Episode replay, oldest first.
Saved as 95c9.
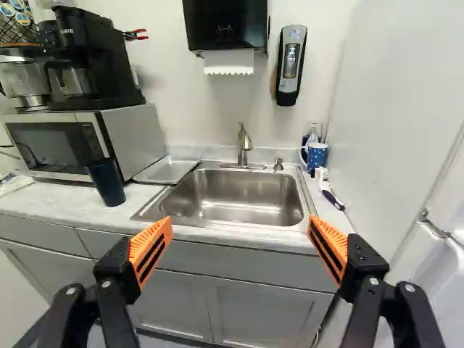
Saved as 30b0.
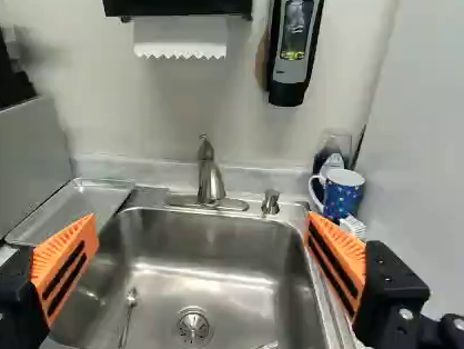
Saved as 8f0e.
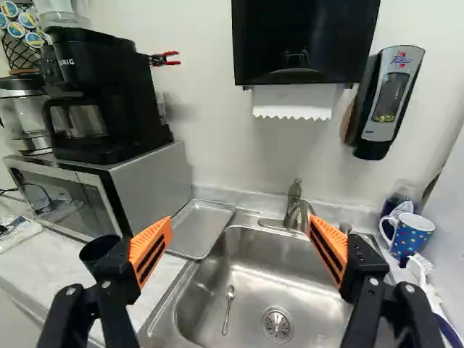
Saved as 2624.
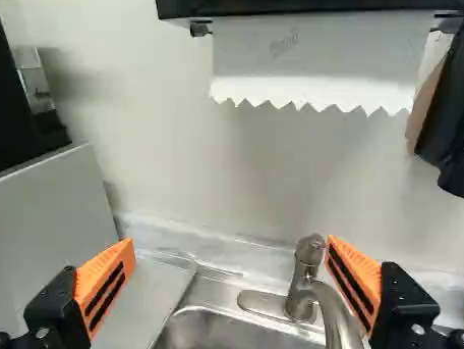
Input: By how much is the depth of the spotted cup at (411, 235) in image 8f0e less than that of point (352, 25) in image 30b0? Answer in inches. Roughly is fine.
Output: 6
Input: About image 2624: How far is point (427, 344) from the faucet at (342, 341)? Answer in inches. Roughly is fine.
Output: 8
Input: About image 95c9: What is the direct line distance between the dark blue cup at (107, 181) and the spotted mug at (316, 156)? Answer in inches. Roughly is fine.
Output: 33
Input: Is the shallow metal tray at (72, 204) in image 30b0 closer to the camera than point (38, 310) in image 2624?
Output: no
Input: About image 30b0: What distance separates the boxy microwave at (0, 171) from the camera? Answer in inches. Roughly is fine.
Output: 22
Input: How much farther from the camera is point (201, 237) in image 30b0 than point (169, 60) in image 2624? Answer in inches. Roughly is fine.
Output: 14
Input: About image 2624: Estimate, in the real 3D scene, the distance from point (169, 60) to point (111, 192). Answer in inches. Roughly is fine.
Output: 15
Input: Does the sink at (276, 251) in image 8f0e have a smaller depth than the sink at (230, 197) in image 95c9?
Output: yes
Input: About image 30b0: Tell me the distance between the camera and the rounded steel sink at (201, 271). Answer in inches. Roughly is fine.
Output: 32
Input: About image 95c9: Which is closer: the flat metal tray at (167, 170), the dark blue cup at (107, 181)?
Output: dark blue cup
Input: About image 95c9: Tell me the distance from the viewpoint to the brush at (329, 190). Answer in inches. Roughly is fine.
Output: 27
